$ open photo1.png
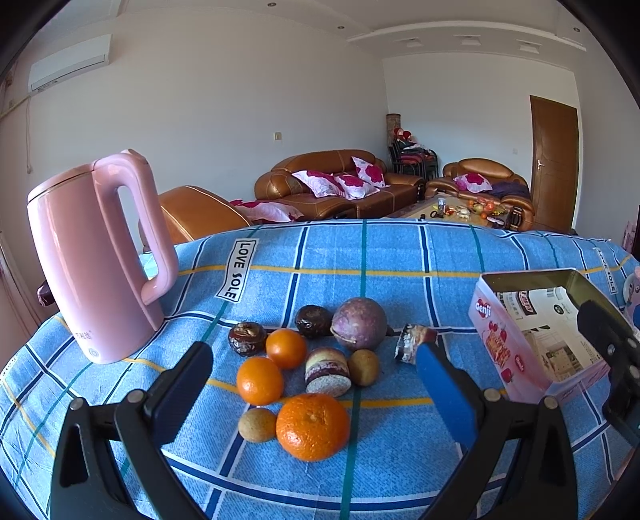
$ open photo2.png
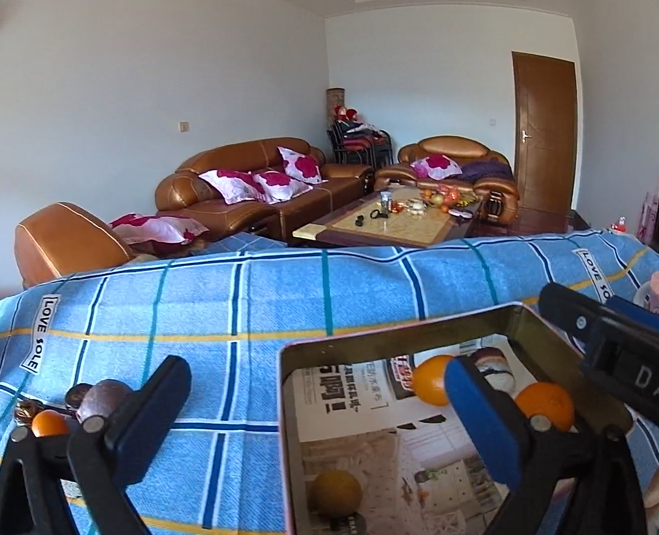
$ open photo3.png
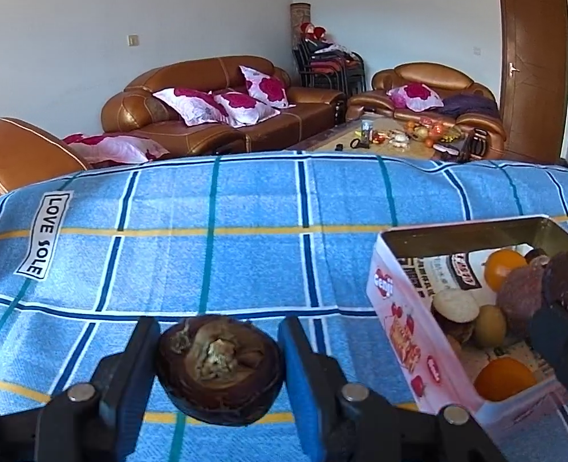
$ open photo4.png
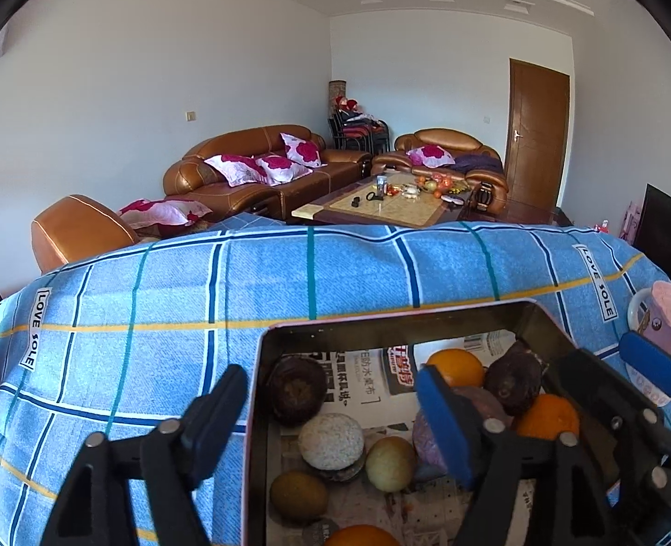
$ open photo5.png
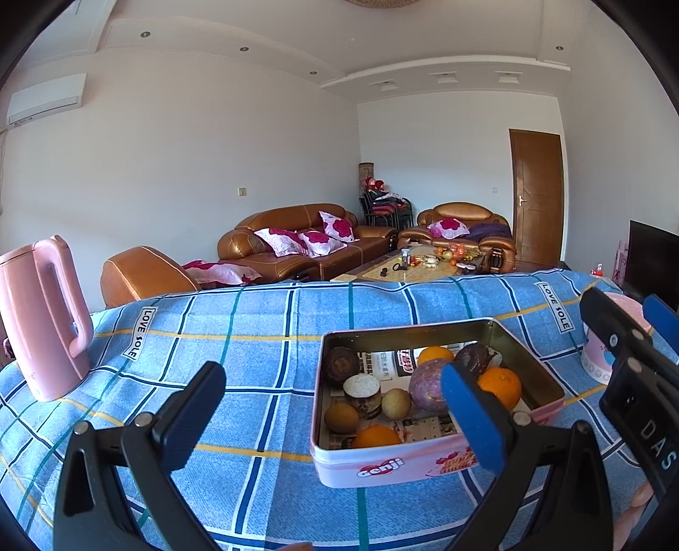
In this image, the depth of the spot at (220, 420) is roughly 20.7 centimeters.
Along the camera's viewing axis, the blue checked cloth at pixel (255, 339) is 31.1 centimeters out.
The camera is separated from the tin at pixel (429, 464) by 13.1 centimeters.
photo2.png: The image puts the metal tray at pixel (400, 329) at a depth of 20.9 centimeters.
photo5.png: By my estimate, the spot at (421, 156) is 368.6 centimeters from the camera.
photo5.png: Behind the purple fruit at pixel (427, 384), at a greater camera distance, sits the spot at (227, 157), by 209.9 centimeters.
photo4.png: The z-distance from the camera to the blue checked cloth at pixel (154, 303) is 20.1 centimeters.
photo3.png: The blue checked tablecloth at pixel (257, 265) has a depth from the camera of 26.7 centimeters.
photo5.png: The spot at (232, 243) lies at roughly 229.6 centimeters from the camera.
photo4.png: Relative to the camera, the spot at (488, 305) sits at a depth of 17.6 centimeters.
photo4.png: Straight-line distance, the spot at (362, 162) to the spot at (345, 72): 185.1 centimeters.
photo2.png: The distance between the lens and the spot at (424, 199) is 184.2 centimeters.
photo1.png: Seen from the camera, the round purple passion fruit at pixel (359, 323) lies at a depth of 18.8 centimeters.
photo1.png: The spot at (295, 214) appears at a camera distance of 155.6 centimeters.
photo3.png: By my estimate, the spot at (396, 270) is 20.5 centimeters from the camera.
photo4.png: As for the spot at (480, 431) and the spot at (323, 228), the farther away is the spot at (323, 228).
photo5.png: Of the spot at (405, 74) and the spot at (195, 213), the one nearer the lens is the spot at (195, 213).
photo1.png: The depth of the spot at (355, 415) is 15.4 centimeters.
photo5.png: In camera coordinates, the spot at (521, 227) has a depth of 316.4 centimeters.
